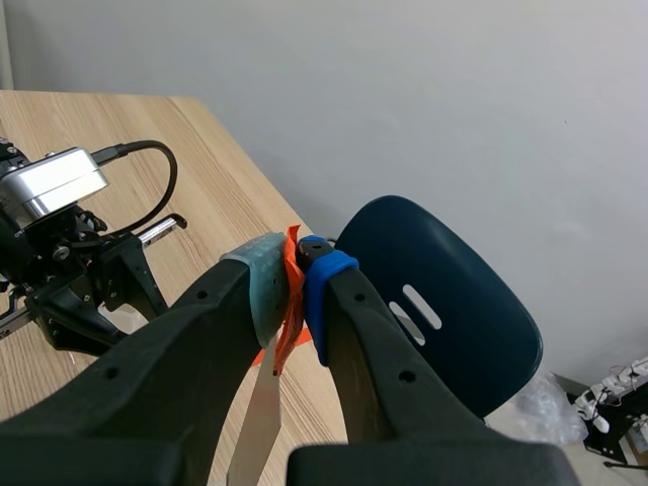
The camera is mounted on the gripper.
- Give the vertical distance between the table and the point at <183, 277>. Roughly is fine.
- 0 in.
